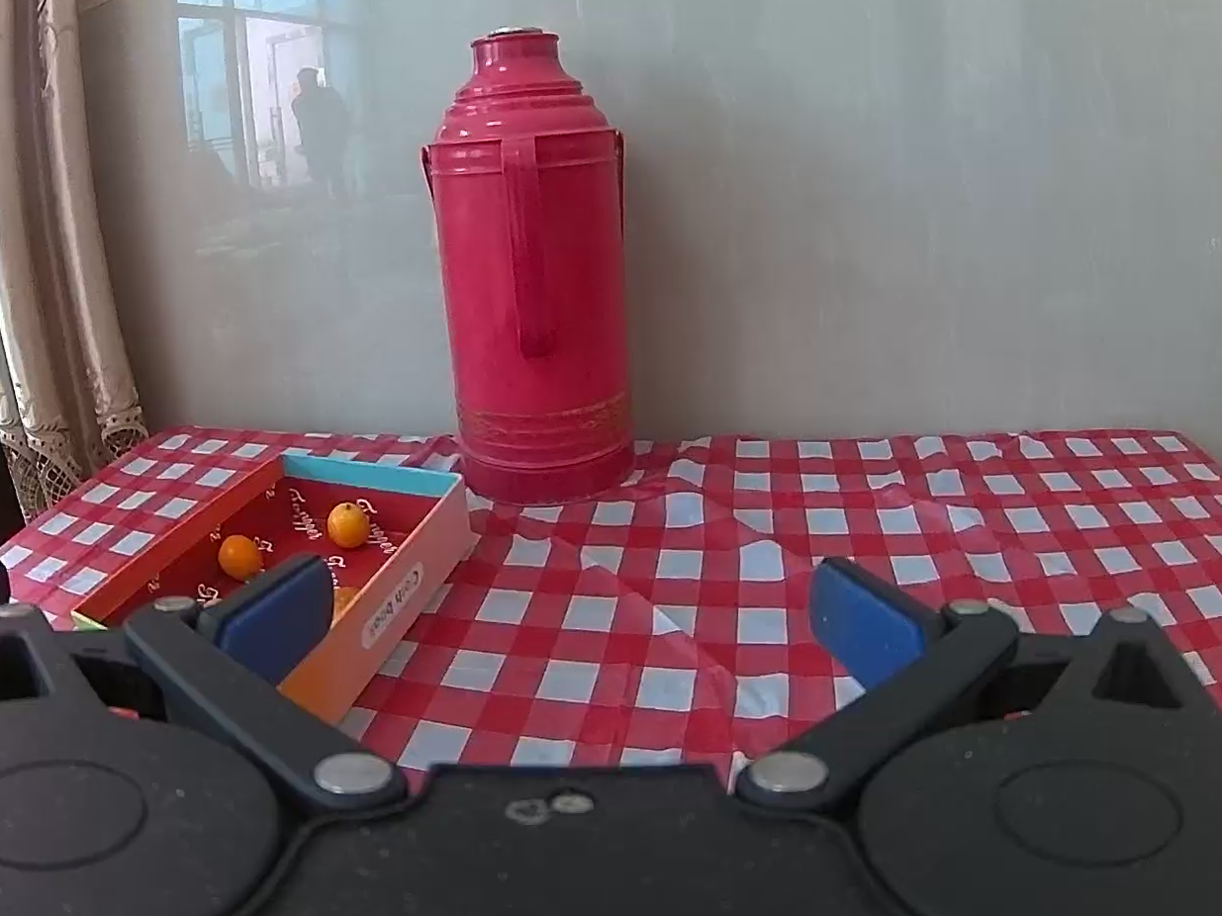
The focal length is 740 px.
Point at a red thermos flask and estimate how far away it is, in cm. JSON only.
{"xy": [522, 165], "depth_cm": 45.8}
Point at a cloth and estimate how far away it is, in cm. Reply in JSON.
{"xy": [632, 625], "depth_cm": 43.4}
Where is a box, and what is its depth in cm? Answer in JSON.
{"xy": [286, 496], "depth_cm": 55.9}
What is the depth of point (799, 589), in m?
0.449
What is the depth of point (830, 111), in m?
0.579
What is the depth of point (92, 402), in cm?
75.4
